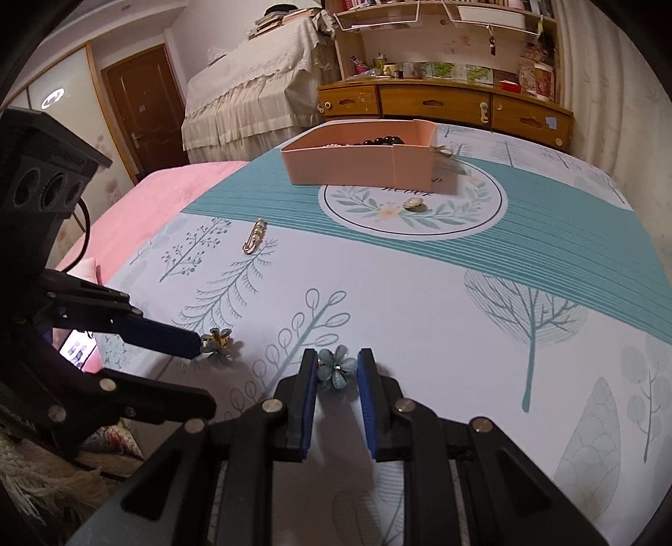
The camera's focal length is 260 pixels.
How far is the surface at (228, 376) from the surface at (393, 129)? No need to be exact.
14 inches.

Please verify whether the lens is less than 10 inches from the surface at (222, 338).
Yes.

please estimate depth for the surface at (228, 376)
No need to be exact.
6 inches.

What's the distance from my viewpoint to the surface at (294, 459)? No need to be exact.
3 inches.

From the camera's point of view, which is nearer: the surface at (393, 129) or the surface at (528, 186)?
The surface at (528, 186).

